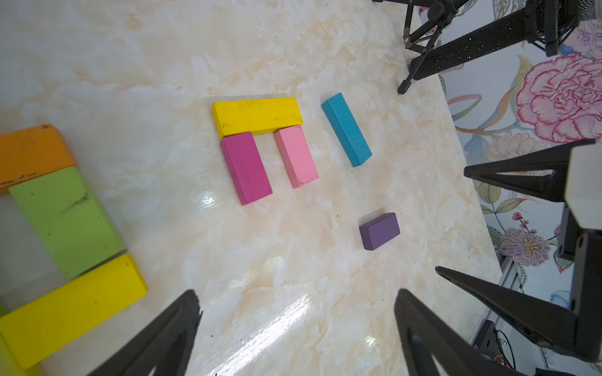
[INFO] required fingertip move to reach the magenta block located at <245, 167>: Left 0.05 metres, up 0.01 metres and forward 0.12 metres
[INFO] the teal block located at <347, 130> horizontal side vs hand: Right
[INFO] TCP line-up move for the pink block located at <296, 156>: Left 0.00 metres and up 0.01 metres
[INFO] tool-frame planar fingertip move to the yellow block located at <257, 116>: Left 0.04 metres and up 0.05 metres
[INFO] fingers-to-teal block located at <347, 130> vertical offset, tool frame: Up 0.02 metres
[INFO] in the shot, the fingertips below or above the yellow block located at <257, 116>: Below
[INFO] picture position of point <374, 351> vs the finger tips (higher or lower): Lower
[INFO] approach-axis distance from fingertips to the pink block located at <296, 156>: 0.15 metres
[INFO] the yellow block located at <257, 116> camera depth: 0.21 metres
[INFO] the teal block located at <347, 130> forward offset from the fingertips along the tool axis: 0.21 metres
